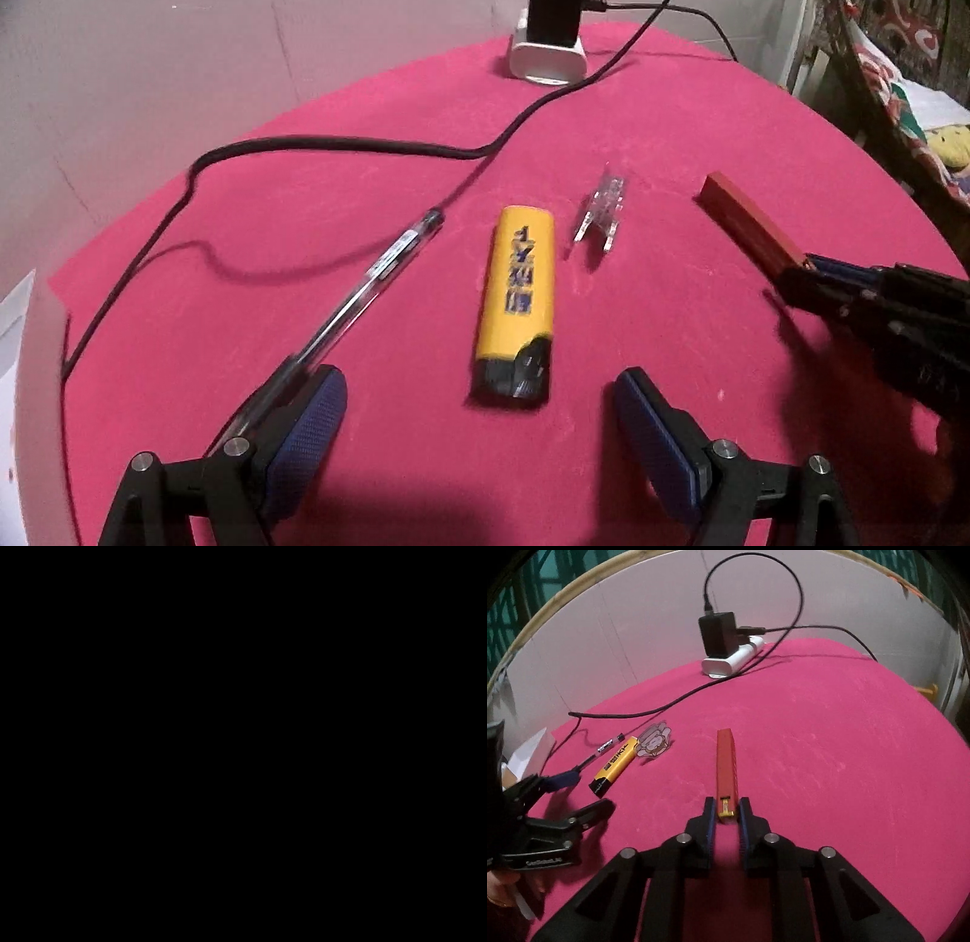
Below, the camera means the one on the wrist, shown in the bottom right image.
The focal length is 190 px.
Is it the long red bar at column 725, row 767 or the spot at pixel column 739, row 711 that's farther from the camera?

The spot at pixel column 739, row 711.

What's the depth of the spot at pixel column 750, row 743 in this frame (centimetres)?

16.9 centimetres.

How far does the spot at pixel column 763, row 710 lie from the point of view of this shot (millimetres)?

196 millimetres.

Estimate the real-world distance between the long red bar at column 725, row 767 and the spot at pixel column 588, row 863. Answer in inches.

6.4 inches.

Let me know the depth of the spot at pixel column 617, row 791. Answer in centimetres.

16.4 centimetres.

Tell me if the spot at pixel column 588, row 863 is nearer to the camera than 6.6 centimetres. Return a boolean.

False

